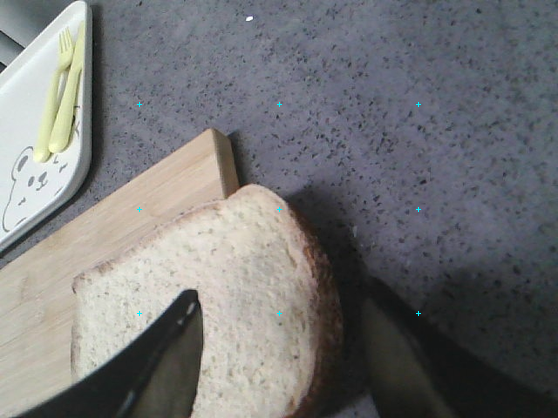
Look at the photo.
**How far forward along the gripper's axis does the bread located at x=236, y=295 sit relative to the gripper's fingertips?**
4.8 cm.

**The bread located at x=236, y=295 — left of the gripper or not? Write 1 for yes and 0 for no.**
1

